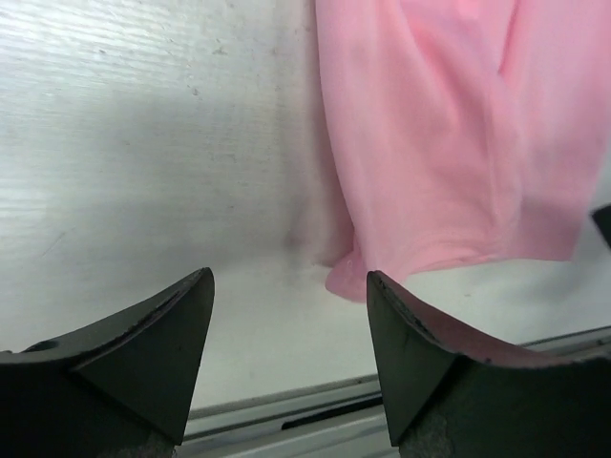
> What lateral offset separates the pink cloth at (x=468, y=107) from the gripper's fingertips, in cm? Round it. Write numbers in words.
ten centimetres to the right
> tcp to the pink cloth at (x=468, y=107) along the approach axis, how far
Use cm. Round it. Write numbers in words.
twelve centimetres
